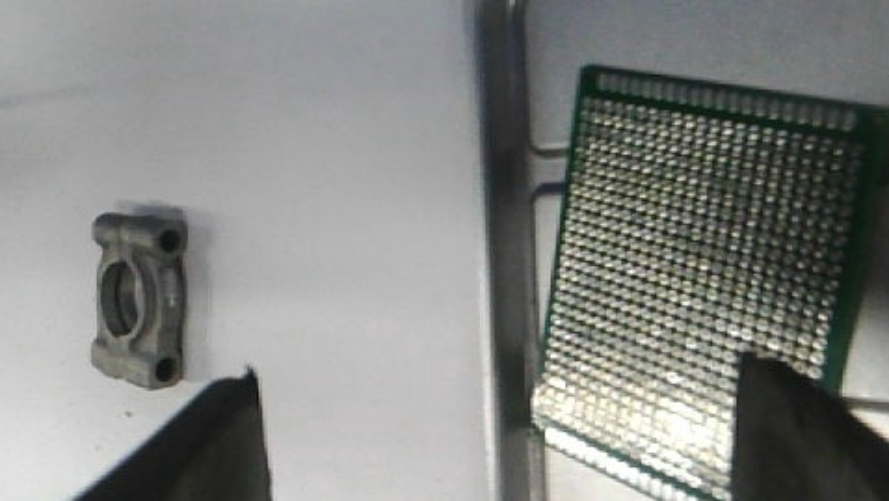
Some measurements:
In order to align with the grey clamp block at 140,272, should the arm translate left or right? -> left
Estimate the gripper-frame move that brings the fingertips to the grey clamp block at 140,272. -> left: 10.9 centimeters, down: 5.4 centimeters, forward: 15.9 centimeters
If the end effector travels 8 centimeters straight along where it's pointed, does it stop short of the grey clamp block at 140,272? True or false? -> true
